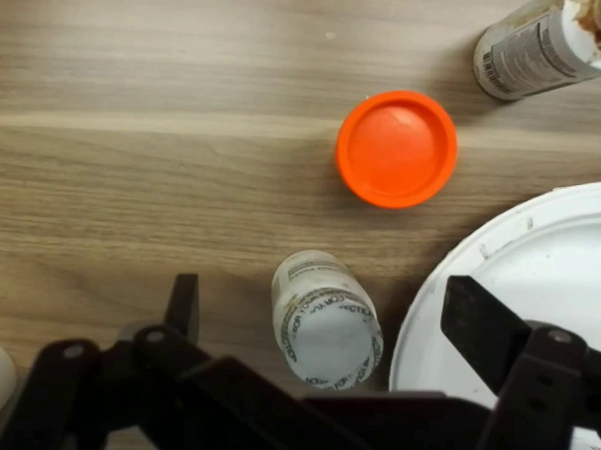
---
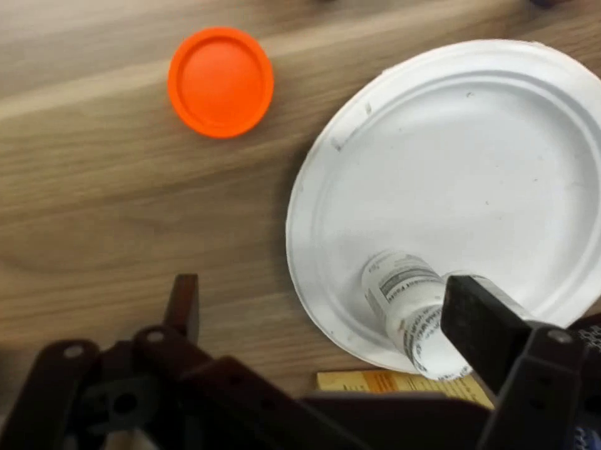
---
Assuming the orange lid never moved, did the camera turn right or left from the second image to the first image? Left.
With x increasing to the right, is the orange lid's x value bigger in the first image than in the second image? Yes.
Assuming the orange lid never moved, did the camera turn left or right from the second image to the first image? Left.
